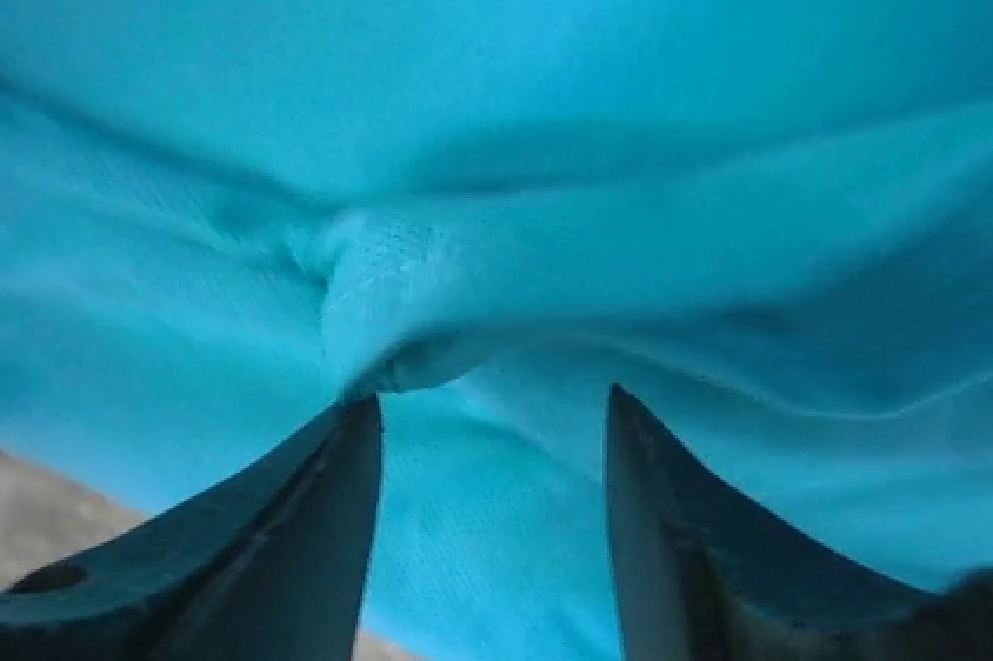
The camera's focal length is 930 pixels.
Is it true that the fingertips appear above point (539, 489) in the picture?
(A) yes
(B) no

(A) yes

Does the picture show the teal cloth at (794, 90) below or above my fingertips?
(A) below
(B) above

(B) above

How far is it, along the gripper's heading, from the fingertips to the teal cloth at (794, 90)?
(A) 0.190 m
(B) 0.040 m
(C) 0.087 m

(B) 0.040 m

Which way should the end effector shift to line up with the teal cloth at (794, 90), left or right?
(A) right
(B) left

(A) right

